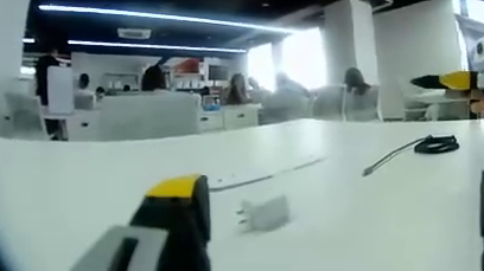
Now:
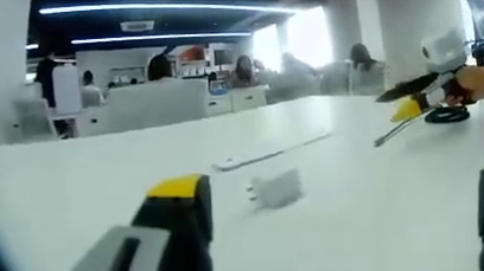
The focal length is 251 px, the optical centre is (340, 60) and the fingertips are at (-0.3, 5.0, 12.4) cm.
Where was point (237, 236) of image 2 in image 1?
[229, 254]
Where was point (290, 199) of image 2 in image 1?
[279, 223]
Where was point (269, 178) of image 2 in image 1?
[259, 202]
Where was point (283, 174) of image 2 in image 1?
[272, 200]
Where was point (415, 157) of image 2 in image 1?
[406, 185]
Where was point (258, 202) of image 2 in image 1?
[247, 225]
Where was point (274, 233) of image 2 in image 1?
[264, 255]
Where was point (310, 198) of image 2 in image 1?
[300, 221]
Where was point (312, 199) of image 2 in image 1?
[303, 222]
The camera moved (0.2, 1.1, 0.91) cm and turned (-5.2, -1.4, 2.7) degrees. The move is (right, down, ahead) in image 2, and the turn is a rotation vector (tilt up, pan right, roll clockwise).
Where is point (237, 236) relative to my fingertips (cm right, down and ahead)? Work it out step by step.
Same point in image 1: (229, 254)
Lens distortion: too large to triangulate
Depth ≈ 17.4 cm
Right of the camera ≈ -9.5 cm
Down from the camera ≈ 16.3 cm
From the fingertips = (right, down, depth) - fingertips = (-9.5, 16.3, 17.4) - (-0.3, 5.0, 12.4) = (-9.2, 11.3, 5.0) cm
Between the fingers? no
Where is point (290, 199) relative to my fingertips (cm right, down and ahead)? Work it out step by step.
Same point in image 1: (279, 223)
Lens distortion: too large to triangulate
Depth ≈ 25.1 cm
Right of the camera ≈ -5.8 cm
Down from the camera ≈ 16.0 cm
From the fingertips = (right, down, depth) - fingertips = (-5.8, 16.0, 25.1) - (-0.3, 5.0, 12.4) = (-5.5, 11.0, 12.7) cm
Between the fingers? no
